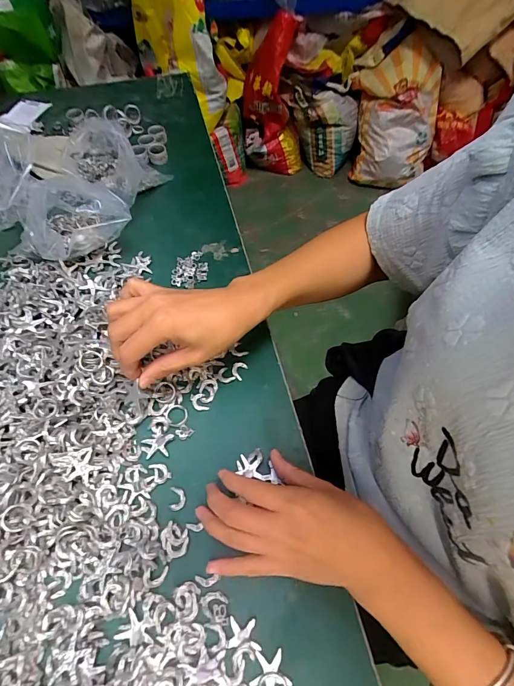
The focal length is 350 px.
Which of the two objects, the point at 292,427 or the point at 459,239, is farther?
the point at 292,427

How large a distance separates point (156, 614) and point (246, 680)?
0.253 feet

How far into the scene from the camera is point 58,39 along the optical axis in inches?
47.10

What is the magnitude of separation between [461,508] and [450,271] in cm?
16.1

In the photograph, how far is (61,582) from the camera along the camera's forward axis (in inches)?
10.78

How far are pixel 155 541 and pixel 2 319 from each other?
26.6cm

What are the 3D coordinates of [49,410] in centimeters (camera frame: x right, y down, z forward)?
(-18.9, 6.1, 32.1)

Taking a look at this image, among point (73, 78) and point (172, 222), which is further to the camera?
point (73, 78)

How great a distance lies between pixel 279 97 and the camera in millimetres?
1459

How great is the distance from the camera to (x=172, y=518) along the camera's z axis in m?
0.297

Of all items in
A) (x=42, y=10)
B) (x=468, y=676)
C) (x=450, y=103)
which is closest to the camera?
(x=468, y=676)

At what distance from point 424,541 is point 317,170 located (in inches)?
67.89

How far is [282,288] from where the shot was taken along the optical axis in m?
0.319

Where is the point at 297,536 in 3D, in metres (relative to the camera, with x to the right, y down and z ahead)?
(0.028, 0.134, 0.244)

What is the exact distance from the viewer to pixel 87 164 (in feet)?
1.696

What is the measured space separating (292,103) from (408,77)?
1.517ft

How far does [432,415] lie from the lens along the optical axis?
24.4cm

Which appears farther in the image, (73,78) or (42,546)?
(73,78)

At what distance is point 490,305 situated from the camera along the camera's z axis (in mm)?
213

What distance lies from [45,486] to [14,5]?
4.921 ft

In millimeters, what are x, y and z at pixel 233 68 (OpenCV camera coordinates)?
(-99, -1141, 1469)

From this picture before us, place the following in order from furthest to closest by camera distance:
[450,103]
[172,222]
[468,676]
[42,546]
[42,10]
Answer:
1. [450,103]
2. [42,10]
3. [172,222]
4. [42,546]
5. [468,676]

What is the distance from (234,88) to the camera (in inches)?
57.58
